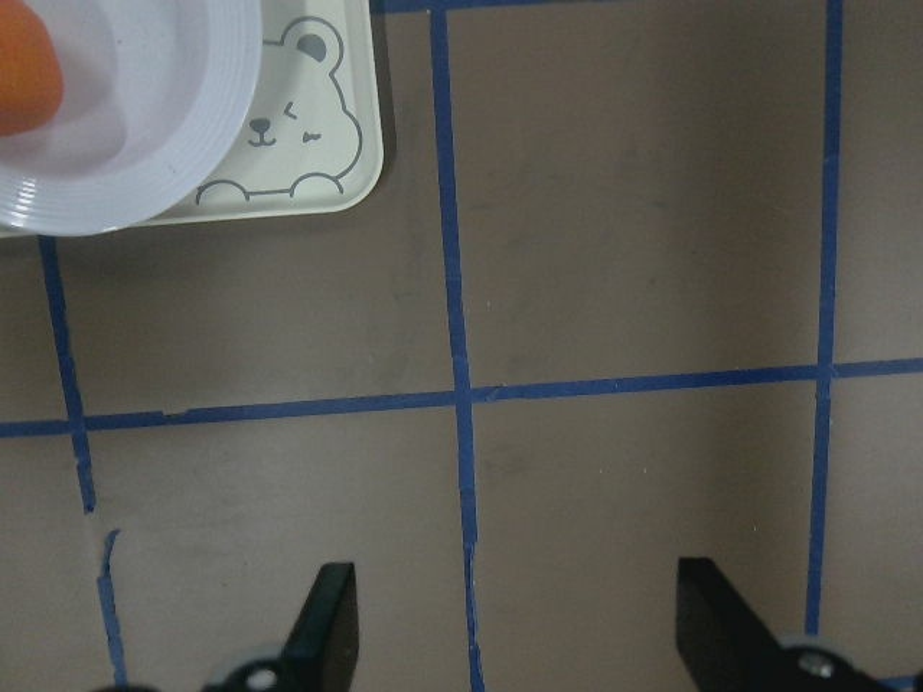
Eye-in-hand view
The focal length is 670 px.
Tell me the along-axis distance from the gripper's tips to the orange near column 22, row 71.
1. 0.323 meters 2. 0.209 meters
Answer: 2. 0.209 meters
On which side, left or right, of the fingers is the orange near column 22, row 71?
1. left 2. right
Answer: 1. left
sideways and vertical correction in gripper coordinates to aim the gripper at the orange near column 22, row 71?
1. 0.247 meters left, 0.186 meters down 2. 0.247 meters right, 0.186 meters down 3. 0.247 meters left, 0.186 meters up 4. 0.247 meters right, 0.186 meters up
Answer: 3. 0.247 meters left, 0.186 meters up
